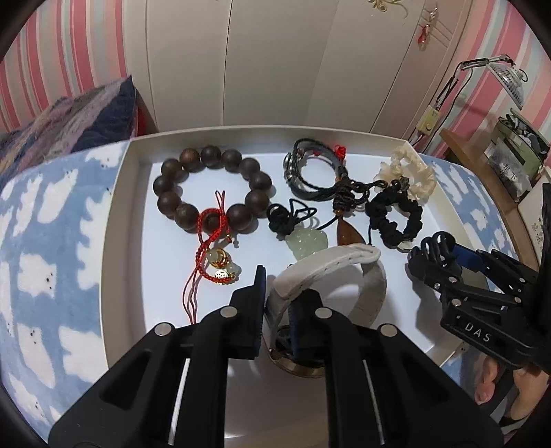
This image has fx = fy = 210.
distance between the jade pendant at pixel (305,243) and the white wardrobe at pixel (276,62): 84.1 cm
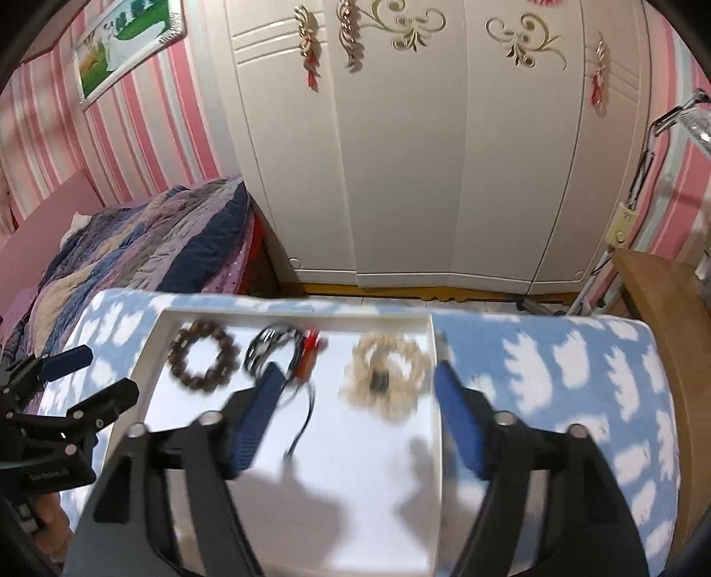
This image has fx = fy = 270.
distance between pixel (358,85) and the tray at pixel (370,473): 87.7 cm
